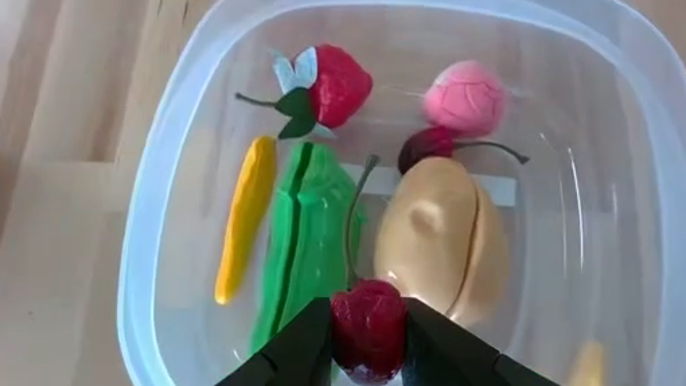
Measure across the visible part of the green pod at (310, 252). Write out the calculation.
Physical span: about 2.6 cm
Edges: (270, 246), (343, 257)
Apparent span = sqrt((343 - 270)^2 + (257 - 246)^2) = 74 px
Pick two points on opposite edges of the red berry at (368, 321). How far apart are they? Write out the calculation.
Physical span: about 2.3 cm
Edges: (368, 280), (368, 383)
Apparent span = 383 - 280 = 103 px
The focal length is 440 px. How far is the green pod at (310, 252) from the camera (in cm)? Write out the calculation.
Distance = focal length * physical span / apparent span = 440 * 2.6 / 74 = 15.5 cm
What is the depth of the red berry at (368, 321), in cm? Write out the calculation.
Distance = focal length * physical span / apparent span = 440 * 2.3 / 103 = 9.8 cm
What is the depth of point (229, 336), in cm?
17.4
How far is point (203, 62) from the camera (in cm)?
20.9
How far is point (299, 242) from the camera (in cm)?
14.6
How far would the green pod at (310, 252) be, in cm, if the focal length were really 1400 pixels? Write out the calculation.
Distance = focal length * physical span / apparent span = 1400 * 2.6 / 74 = 49.2 cm
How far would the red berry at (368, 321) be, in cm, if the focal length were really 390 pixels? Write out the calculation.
Distance = focal length * physical span / apparent span = 390 * 2.3 / 103 = 8.7 cm
